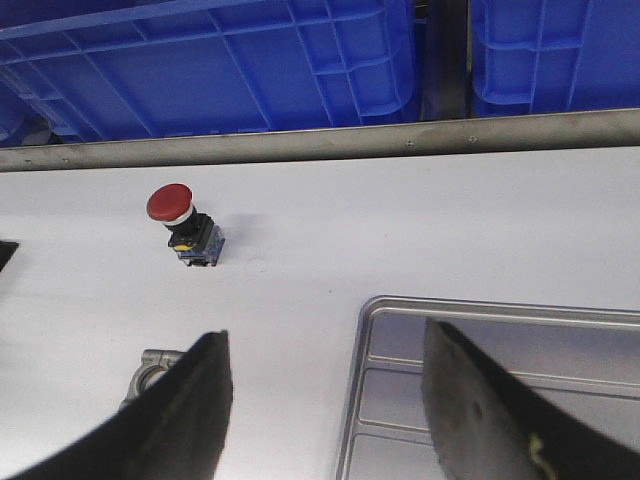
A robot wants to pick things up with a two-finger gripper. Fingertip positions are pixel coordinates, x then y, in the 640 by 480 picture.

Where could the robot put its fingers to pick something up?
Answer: [[154, 244], [215, 202]]

